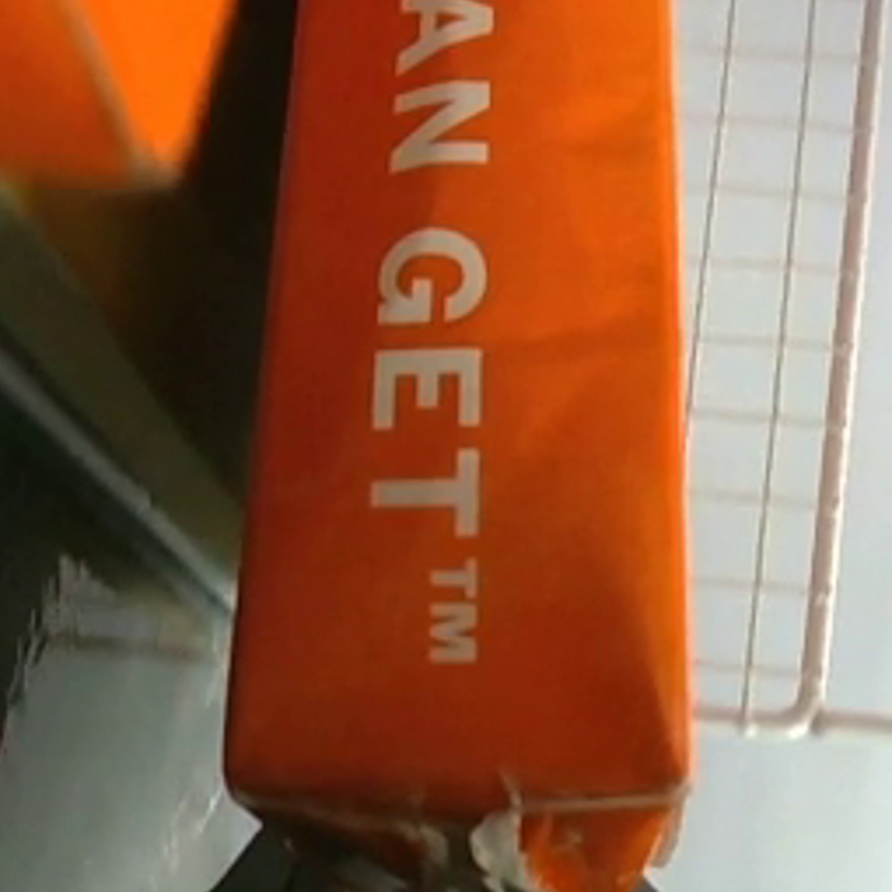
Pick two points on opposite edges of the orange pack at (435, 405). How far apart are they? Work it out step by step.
Physical size ≈ 2.3 cm
Edge pixels: (264, 405), (680, 405)
Size in the image = 680 - 264 = 416 px
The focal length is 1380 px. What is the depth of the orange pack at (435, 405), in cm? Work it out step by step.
Depth = focal length × physical size / size in the image = 1380 × 2.3 / 416 = 7.6 cm
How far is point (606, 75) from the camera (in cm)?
8.1
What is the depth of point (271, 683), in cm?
7.3
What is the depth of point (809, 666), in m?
0.200
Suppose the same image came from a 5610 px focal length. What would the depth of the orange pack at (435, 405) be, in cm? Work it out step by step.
Depth = focal length × physical size / size in the image = 5610 × 2.3 / 416 = 31.0 cm
